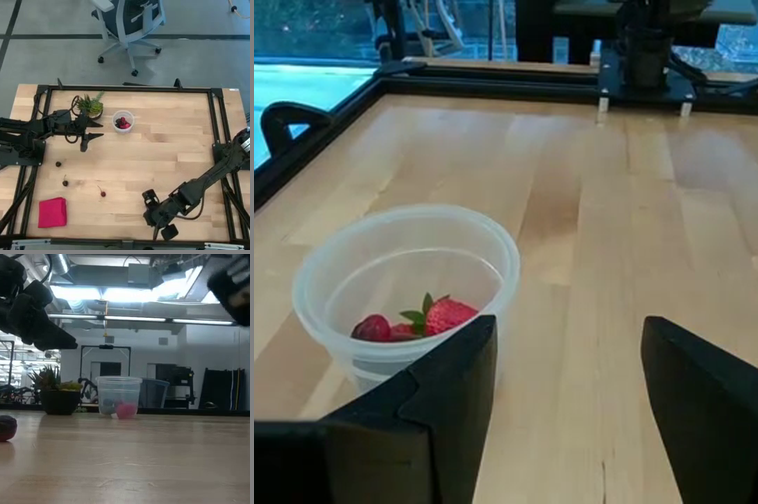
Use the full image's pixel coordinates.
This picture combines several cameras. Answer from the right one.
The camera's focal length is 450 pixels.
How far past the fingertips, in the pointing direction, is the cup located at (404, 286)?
Approximately 0.156 meters.
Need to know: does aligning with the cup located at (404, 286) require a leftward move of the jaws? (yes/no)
yes
